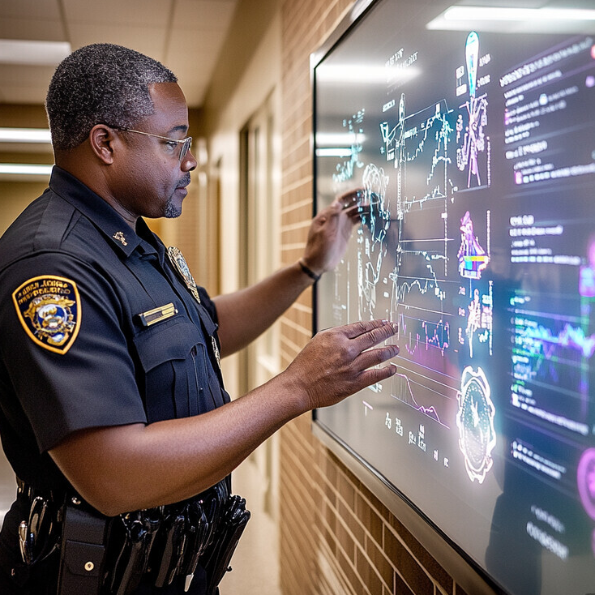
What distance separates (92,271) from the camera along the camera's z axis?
1.16 metres

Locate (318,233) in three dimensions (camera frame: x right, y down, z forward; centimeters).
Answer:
(6, -18, 182)

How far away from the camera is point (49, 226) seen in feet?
3.94

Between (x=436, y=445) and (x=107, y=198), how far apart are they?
0.84 meters

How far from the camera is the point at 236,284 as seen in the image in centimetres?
507

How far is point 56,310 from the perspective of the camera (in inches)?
42.2

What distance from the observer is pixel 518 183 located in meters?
0.88

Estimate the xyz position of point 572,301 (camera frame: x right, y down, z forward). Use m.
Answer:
(0.32, 0.01, 0.76)

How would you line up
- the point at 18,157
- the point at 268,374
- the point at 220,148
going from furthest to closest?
1. the point at 18,157
2. the point at 220,148
3. the point at 268,374

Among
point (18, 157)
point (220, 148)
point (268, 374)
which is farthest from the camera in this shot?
point (18, 157)

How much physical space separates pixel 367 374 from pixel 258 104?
9.74 ft

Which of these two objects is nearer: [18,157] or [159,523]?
[159,523]

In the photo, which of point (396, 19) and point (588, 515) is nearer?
point (588, 515)

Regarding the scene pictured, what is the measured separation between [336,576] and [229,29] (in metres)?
3.98

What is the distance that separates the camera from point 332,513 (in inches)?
80.5

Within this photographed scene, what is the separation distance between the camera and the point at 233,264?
17.0 ft

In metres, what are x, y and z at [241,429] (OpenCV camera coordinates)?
(-0.10, 0.23, 1.12)

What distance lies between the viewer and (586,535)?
748 millimetres

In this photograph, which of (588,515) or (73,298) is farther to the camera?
(73,298)

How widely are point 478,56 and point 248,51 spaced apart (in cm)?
324

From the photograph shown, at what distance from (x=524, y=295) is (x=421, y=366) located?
1.32 feet

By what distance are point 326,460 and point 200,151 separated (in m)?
5.55

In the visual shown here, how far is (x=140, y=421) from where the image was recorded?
1.09 metres
